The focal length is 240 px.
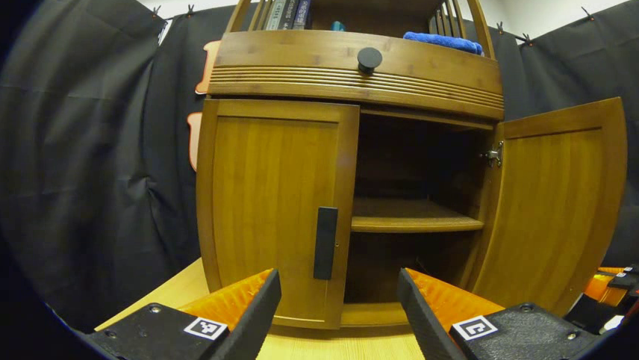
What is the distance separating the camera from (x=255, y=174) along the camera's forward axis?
1.298 ft

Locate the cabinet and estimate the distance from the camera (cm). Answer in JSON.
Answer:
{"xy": [359, 70], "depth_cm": 36.4}

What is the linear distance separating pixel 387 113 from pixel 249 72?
0.848 feet

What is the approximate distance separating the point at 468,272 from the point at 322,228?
14.52 inches

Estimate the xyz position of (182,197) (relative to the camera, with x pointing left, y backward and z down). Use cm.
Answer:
(67.9, -104.7, 11.4)

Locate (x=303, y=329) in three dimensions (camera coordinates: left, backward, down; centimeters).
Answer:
(5.5, -52.7, 46.0)

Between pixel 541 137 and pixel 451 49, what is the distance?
0.26 metres

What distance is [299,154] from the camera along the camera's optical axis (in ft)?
1.28

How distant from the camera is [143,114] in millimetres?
878

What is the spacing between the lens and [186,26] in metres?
0.89

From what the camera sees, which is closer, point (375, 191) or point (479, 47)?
point (479, 47)

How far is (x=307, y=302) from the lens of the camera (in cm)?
43.3

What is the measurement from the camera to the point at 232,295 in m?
0.11

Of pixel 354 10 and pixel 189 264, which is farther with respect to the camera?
pixel 189 264

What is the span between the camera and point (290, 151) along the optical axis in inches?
15.33

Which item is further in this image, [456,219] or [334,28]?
[334,28]

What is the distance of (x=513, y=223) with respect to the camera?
300 millimetres

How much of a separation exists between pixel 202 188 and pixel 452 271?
24.20 inches
